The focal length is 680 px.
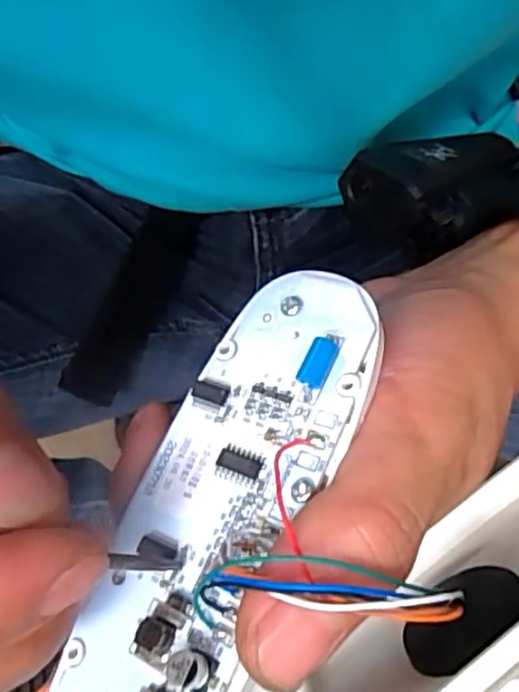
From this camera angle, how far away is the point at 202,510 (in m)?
0.135

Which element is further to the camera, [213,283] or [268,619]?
[213,283]

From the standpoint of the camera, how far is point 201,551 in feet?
0.430

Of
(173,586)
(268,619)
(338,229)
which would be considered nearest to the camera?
(268,619)

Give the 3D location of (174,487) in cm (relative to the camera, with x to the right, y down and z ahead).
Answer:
(-1.8, 3.0, 14.0)

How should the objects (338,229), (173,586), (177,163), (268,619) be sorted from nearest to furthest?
(268,619)
(173,586)
(177,163)
(338,229)

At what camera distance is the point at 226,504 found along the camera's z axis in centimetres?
13.4

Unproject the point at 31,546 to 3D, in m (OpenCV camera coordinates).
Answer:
(-0.035, 0.030, 0.102)

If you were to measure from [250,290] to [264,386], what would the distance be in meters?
0.223

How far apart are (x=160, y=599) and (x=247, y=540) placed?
21 millimetres

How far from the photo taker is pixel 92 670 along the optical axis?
128mm

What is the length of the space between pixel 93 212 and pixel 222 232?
0.075m

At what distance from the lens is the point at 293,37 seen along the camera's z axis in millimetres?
227

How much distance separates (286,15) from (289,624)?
18.8cm

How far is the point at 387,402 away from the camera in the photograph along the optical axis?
5.33 inches

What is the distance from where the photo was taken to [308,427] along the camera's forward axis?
135mm

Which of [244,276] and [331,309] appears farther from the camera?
[244,276]

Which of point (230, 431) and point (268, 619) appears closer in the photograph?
point (268, 619)

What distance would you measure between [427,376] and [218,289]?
0.777 ft

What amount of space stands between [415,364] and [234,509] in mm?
49

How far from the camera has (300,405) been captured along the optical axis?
13.8 cm

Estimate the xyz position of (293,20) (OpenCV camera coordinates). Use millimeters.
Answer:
(11, -103, 223)

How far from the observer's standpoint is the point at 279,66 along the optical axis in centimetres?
23.8
